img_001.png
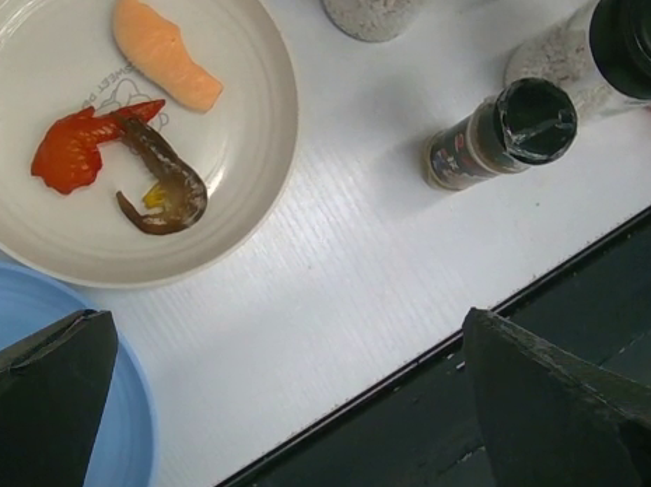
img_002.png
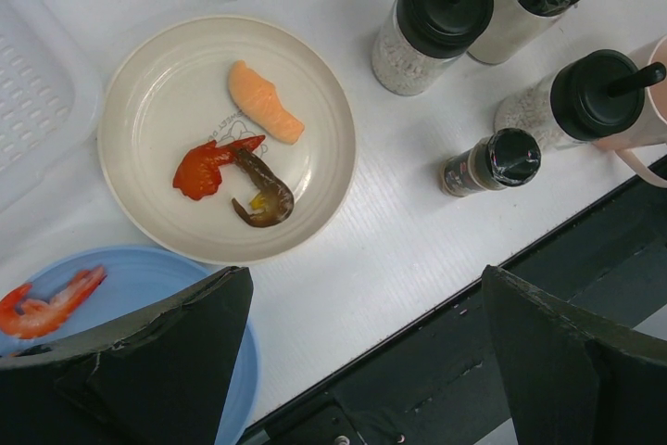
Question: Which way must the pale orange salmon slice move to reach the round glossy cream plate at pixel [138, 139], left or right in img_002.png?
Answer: left

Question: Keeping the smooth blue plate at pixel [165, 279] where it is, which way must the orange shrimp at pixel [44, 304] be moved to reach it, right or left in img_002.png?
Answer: right

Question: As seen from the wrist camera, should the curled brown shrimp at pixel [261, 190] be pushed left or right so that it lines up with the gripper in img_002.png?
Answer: right

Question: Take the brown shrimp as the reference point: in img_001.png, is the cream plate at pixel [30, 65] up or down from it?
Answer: up

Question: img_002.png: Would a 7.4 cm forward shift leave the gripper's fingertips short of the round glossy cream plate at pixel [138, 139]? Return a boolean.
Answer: True

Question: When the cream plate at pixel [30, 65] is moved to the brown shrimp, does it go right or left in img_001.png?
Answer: right

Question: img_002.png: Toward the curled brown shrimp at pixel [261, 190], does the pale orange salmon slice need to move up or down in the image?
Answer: down

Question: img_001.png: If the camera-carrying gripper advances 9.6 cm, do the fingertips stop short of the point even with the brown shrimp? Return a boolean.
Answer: True

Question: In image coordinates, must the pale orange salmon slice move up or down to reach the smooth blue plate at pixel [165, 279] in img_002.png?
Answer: down

